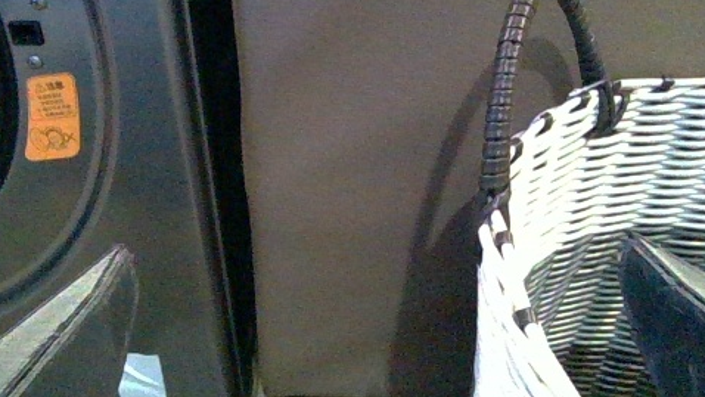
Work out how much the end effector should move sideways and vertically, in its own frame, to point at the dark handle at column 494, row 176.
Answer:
right by 2.6 inches, down by 2.8 inches
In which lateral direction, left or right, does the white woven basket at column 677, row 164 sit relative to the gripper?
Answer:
right
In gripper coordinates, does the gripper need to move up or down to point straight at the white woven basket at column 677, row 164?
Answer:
down
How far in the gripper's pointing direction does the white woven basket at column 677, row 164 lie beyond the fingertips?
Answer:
9.6 inches
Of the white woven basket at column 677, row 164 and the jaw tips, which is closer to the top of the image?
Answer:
the white woven basket at column 677, row 164
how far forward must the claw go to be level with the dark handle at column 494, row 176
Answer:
4.9 inches
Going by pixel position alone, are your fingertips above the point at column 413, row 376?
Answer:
yes
